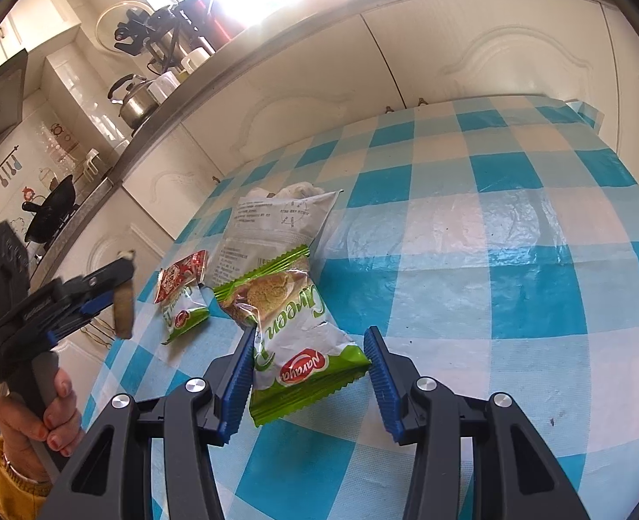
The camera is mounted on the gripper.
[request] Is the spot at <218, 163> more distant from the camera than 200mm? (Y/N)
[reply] Y
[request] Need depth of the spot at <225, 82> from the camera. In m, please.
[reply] 0.36m
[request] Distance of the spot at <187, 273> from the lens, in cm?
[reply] 27cm
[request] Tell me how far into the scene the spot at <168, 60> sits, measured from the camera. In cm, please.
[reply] 60cm
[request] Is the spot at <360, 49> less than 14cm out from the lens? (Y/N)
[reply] N
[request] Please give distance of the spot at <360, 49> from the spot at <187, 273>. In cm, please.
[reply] 37cm
